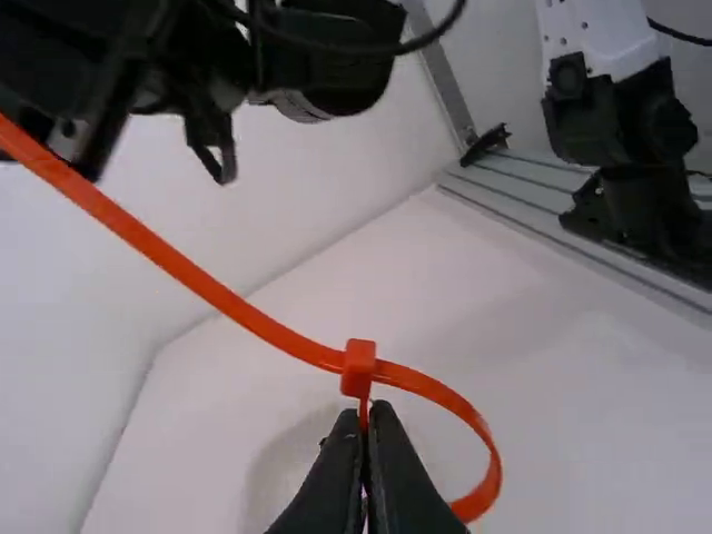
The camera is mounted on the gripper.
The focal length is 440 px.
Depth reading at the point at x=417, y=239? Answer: 728mm.
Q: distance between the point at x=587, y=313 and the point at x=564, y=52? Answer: 229mm.
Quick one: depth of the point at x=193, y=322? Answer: 931mm.
